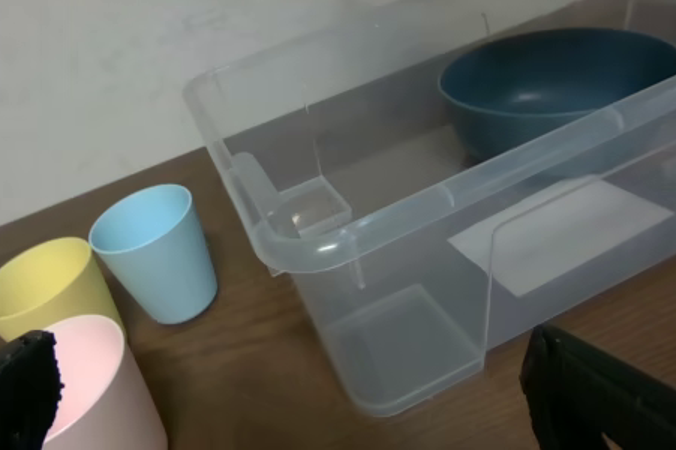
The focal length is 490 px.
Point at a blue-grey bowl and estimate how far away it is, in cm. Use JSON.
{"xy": [535, 80], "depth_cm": 45.4}
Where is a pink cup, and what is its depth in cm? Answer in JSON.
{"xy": [105, 419], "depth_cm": 21.7}
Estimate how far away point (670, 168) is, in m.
0.238
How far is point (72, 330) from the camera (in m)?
0.266
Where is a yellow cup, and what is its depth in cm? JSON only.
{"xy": [39, 282], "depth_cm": 34.7}
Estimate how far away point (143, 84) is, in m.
0.571
